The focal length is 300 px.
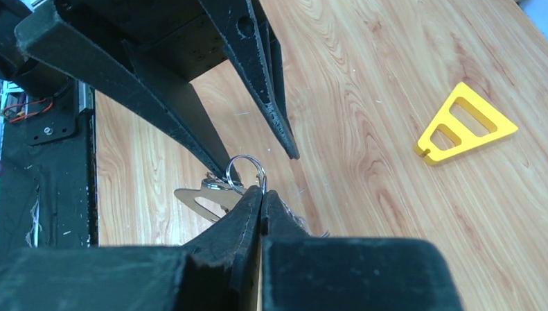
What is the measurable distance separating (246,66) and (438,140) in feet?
1.16

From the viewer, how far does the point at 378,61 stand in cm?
46.2

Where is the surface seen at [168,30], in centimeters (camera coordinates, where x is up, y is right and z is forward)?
(6.2, -5.2, 14.6)

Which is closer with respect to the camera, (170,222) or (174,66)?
(174,66)

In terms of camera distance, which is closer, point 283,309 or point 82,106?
point 283,309

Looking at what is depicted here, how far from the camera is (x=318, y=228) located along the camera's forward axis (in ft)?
1.19

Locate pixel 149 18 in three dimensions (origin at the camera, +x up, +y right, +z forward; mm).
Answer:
(62, -57, 135)

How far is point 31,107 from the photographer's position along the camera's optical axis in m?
0.45

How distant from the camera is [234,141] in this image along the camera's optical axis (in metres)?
0.42

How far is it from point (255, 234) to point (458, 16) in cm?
56.6

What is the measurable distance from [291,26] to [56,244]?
46.3 centimetres

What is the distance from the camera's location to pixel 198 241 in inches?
3.24

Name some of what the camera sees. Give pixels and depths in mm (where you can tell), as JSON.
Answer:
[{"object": "thin wire ring", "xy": [246, 156]}, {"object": "yellow triangle", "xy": [469, 144], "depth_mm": 382}]

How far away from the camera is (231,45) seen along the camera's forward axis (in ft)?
0.44

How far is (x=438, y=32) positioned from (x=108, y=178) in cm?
55.1

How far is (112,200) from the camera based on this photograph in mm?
390

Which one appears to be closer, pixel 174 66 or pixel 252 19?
pixel 252 19

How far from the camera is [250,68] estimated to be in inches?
5.55
